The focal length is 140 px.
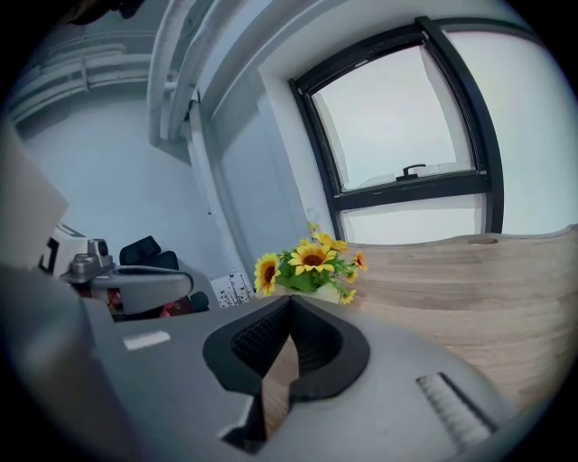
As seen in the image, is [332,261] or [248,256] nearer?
[332,261]

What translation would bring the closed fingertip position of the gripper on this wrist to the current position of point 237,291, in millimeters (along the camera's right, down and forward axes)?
(-126, 105, 202)

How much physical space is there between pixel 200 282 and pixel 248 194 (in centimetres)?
105.0

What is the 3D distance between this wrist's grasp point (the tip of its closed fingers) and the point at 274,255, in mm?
168

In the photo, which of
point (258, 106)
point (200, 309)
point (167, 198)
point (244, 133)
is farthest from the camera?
point (167, 198)

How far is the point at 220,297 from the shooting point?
0.987 feet

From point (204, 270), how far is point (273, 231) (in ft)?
3.104

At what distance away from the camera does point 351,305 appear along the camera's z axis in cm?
26.9

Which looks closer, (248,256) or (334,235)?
(334,235)

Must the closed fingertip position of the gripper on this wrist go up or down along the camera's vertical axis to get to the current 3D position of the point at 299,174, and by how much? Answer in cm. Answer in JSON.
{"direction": "up", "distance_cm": 32.1}

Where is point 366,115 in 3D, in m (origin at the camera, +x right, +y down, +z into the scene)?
(0.417, -0.627, 0.563)

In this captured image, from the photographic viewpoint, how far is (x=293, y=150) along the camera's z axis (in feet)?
2.087

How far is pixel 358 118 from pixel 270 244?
980 millimetres

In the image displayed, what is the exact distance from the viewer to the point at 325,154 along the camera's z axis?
74.7 centimetres

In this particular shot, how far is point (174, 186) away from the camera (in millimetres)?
1091

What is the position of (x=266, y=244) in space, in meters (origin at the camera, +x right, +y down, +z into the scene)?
(-0.176, 0.123, 1.002)

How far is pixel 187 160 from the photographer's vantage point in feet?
3.847

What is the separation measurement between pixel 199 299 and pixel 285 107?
1.131 metres

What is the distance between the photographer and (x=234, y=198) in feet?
3.640

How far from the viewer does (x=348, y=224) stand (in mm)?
871

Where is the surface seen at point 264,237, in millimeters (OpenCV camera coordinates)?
(-195, 69, 995)

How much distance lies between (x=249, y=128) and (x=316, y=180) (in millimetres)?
523

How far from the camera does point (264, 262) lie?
29.5cm

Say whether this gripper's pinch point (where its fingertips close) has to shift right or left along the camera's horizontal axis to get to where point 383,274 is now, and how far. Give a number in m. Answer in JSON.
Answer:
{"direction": "right", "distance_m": 0.261}

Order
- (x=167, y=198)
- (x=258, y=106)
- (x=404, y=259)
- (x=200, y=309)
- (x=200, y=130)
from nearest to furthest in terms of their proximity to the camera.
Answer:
(x=404, y=259), (x=200, y=309), (x=258, y=106), (x=200, y=130), (x=167, y=198)

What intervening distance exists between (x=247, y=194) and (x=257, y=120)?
496mm

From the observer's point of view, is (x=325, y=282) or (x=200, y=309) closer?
(x=325, y=282)
